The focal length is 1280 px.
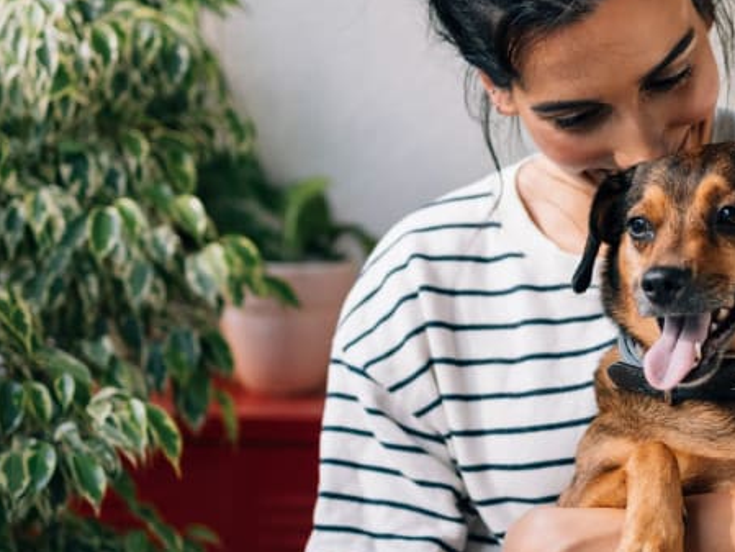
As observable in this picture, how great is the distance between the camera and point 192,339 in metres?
2.20

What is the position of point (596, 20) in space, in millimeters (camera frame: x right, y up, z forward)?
(218, 244, 1207)

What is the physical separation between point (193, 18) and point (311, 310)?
2.03ft

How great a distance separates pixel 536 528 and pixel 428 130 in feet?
5.60

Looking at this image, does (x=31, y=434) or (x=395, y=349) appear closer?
(x=395, y=349)

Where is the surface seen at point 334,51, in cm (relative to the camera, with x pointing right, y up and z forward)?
(-7, 50, 286)

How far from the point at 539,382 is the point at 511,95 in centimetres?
32

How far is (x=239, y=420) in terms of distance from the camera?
101 inches

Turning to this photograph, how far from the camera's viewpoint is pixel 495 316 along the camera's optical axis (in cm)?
143

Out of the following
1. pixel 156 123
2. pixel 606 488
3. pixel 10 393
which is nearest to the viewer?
pixel 606 488

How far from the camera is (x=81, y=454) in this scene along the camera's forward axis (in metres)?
1.93

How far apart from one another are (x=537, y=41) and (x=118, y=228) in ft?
3.26

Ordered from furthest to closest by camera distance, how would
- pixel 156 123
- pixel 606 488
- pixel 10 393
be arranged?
1. pixel 156 123
2. pixel 10 393
3. pixel 606 488

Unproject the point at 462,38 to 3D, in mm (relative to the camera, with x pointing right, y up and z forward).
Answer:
(101, 252, 1355)

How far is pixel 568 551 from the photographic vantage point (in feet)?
4.05

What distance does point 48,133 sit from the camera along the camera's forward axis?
2160 mm

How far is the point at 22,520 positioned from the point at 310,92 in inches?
46.4

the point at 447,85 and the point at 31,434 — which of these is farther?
the point at 447,85

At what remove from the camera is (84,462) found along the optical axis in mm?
1913

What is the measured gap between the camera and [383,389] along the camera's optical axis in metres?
1.45

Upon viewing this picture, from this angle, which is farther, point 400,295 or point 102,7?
point 102,7

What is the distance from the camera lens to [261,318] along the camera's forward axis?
2.62 meters

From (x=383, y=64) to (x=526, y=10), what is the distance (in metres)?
1.64
